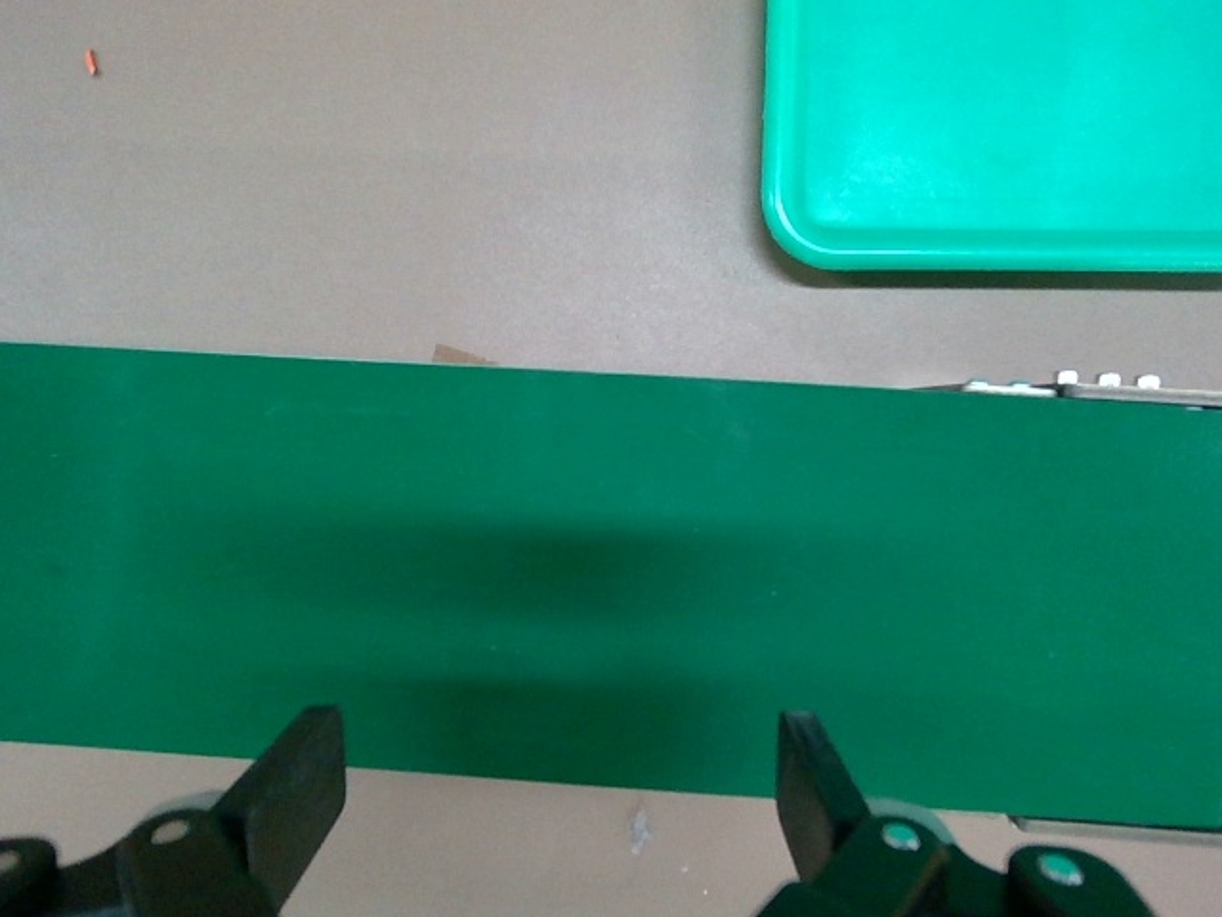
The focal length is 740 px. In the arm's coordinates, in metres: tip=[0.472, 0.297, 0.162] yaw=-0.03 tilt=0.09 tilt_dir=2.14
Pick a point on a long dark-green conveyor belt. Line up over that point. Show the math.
Long dark-green conveyor belt: pixel (575, 577)
Where the gripper would land: (597, 618)
Offset right in the image ≈ -0.007 m
Offset up in the image ≈ 0.015 m
Image right, in the arm's axes = (cos(yaw), sin(yaw)) = (cos(-0.03), sin(-0.03)) = (1.000, -0.030)
Image up, in the arm's axes = (-sin(yaw), cos(yaw)) = (0.030, 1.000)
Move = offset right × image right + offset up × image up = -0.007 × (1.000, -0.030) + 0.015 × (0.030, 1.000) = (-0.007, 0.015) m
Target = tip + move = (0.472, 0.297) + (-0.007, 0.015) = (0.465, 0.312) m
Distance to move = √((-0.007)² + 0.015²) = 0.017 m
Lined up already (within 0.02 m)? 0.017 < 0.02, so yes
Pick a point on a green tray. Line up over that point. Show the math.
Green tray: pixel (1007, 134)
Where the gripper would land: (597, 618)
Offset right in the image ≈ 0.173 m
Offset up in the image ≈ 0.189 m
Image right, in the arm's axes = (cos(yaw), sin(yaw)) = (cos(-0.03), sin(-0.03)) = (1.000, -0.030)
Image up, in the arm's axes = (-sin(yaw), cos(yaw)) = (0.030, 1.000)
Move = offset right × image right + offset up × image up = 0.173 × (1.000, -0.030) + 0.189 × (0.030, 1.000) = (0.179, 0.184) m
Target = tip + move = (0.472, 0.297) + (0.179, 0.184) = (0.651, 0.481) m
Distance to move = √(0.179² + 0.184²) = 0.257 m
Lined up already (within 0.02 m)? 0.257 ≥ 0.02, so no
